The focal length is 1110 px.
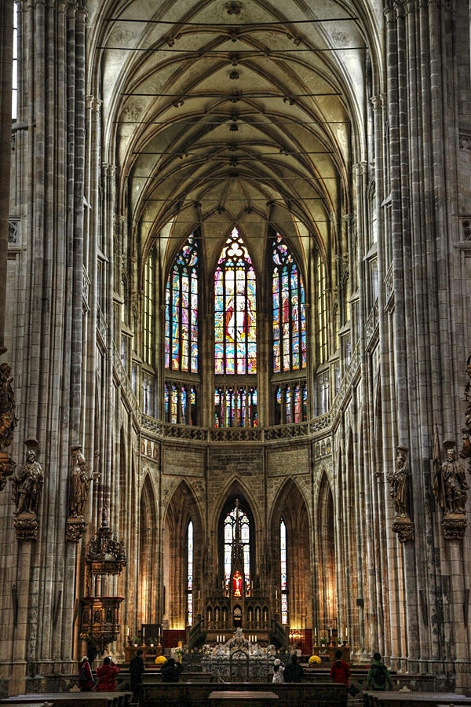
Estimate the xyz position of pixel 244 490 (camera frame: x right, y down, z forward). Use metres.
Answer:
(0.43, 6.58, 53.47)

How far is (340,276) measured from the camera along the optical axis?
47.8 meters

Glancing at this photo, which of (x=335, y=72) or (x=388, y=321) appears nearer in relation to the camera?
(x=388, y=321)

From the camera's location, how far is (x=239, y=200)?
5522 cm

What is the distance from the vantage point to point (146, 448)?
166 ft

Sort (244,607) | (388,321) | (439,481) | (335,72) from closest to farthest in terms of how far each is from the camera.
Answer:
1. (439,481)
2. (388,321)
3. (335,72)
4. (244,607)

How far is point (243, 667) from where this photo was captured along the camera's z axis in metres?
33.9

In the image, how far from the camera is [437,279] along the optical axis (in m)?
27.2

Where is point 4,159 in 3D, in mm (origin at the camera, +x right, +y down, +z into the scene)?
(-3398, -2844, 16359)

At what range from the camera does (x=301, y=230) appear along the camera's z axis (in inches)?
2146

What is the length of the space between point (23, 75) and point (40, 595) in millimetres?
12477

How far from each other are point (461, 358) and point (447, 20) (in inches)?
350

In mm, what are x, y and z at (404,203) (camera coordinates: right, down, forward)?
(4412, -3921, 29031)

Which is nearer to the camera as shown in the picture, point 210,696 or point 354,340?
point 210,696

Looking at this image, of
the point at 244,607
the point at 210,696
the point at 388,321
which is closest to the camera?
the point at 210,696

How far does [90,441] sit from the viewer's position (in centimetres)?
3244

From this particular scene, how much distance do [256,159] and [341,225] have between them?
20.2ft

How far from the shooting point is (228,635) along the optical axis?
48031 mm

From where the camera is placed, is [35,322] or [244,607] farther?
[244,607]

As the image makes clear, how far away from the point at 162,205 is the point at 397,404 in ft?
84.7

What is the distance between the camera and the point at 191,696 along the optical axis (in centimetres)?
2553

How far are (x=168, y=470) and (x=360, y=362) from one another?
1608 cm

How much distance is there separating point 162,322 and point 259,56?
15632 millimetres
